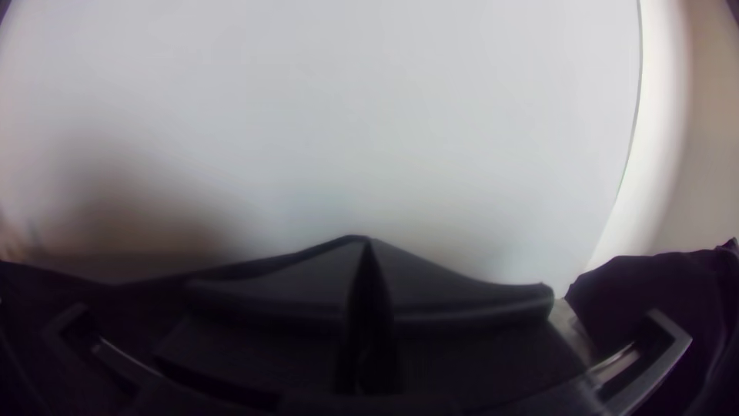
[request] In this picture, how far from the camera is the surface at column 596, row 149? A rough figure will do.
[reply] about 24 cm
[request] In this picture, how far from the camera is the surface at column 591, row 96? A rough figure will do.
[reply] about 21 cm
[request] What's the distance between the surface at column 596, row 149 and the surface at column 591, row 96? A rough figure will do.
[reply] about 7 cm
